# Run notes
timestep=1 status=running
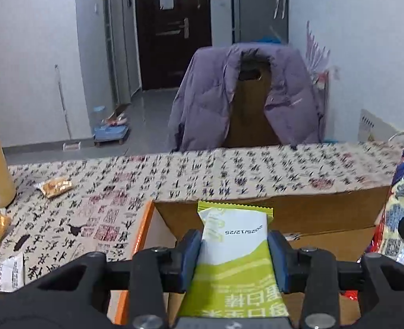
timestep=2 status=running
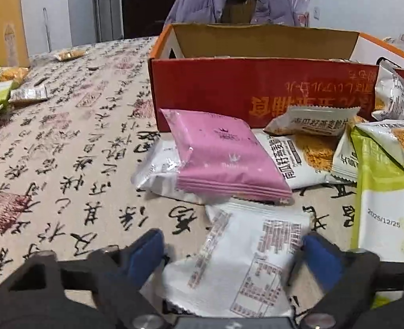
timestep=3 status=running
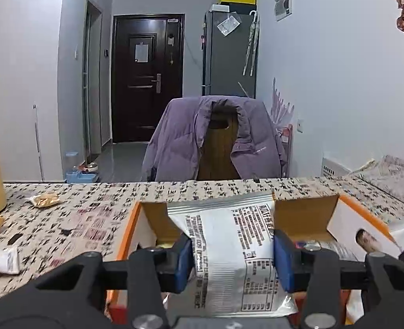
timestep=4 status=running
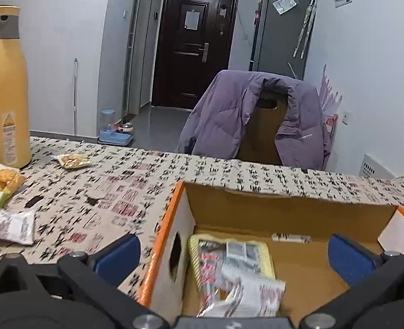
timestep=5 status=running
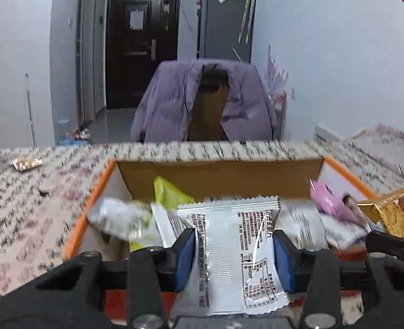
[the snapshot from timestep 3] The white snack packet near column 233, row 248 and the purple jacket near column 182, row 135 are 3.7 ft apart.
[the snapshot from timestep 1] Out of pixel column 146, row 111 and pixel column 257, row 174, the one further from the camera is pixel column 146, row 111.
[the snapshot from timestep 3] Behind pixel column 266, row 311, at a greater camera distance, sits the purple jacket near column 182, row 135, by 3.7 ft.
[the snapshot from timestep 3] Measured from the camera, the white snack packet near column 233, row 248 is 0.4 ft away.
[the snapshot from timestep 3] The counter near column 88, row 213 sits 1.8 ft from the camera.
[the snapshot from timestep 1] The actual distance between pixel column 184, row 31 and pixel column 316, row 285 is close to 15.3 ft.
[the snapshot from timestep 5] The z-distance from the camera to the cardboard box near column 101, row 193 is 1.1 ft.
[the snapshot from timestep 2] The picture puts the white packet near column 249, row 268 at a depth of 0.4 ft.
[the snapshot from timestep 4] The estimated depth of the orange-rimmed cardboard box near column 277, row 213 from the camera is 1.3 ft.
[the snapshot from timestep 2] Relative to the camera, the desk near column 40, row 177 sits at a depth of 0.7 ft.
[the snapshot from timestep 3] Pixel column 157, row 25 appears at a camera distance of 14.2 ft.
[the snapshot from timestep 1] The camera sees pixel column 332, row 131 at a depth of 6.1 ft.
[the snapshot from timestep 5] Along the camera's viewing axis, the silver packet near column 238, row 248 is 0.5 ft out.
